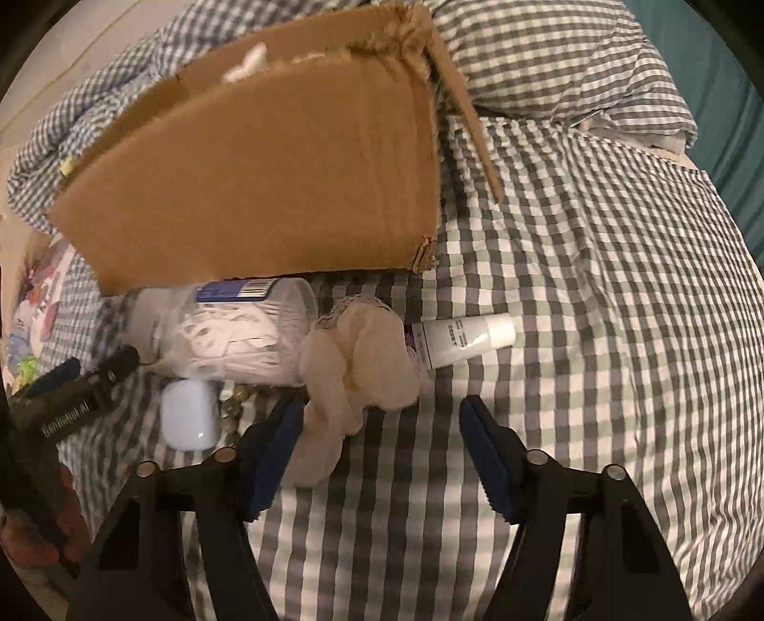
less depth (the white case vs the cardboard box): the cardboard box
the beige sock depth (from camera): 13.8 centimeters
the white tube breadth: 2.2 centimeters
